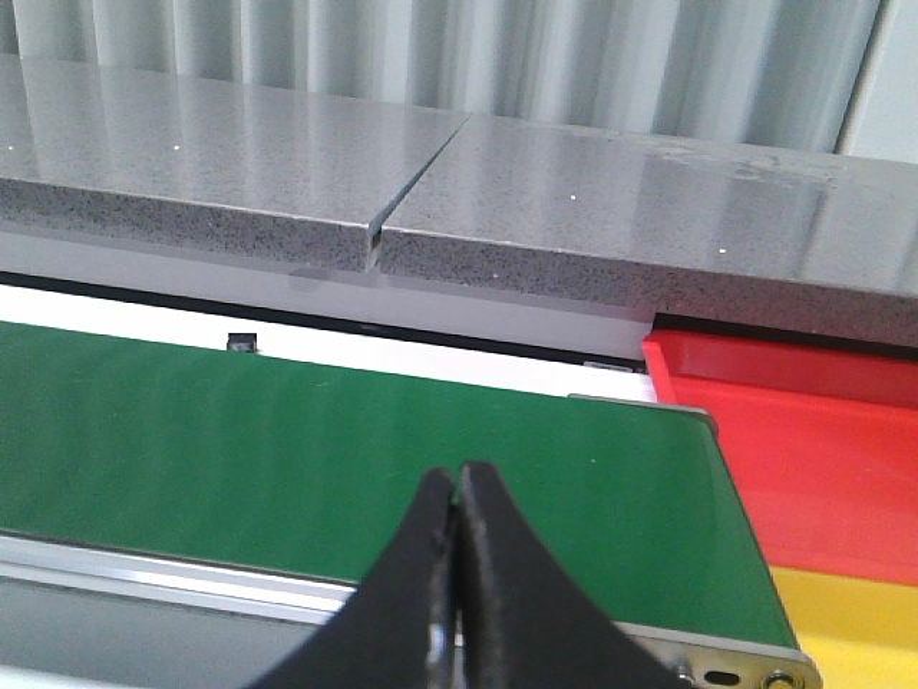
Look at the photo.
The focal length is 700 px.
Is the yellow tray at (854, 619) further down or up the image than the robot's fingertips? down
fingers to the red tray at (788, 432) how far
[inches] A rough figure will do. 17 in
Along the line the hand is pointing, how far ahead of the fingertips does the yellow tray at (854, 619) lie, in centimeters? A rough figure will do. 16 cm
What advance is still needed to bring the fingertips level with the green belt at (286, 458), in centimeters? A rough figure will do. 17 cm
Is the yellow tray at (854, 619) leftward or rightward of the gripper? right
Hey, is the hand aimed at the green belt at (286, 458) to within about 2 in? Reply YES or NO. NO
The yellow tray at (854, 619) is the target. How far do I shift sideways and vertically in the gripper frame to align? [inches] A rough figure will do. 7 in to the right and 7 in down
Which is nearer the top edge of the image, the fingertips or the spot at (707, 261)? the spot at (707, 261)
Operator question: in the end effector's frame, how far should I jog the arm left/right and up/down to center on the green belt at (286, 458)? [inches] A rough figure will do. 3 in to the left and 4 in down
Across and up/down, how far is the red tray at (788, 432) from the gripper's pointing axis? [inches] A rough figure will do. 9 in to the right and 7 in down
